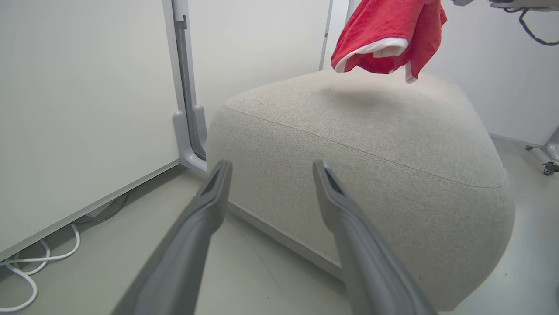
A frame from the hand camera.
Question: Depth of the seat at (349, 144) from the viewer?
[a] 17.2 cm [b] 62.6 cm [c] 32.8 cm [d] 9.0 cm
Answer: [c]

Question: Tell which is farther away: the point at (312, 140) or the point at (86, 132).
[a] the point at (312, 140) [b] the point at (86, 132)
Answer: [b]

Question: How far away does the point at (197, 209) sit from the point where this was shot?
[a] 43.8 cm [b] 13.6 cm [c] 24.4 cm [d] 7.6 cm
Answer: [d]

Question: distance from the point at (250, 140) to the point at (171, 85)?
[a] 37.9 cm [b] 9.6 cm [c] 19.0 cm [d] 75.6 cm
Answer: [a]

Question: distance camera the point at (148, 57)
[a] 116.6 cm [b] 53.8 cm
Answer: [b]

